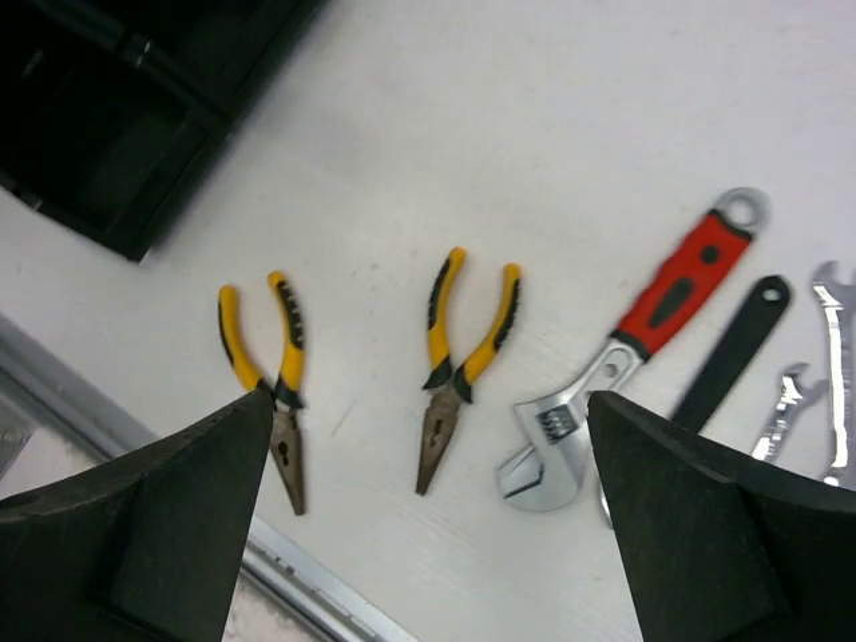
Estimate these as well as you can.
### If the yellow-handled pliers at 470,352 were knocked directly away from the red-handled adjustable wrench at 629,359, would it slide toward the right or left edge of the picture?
Left

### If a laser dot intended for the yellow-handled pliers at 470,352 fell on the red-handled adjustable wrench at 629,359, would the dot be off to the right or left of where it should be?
Right

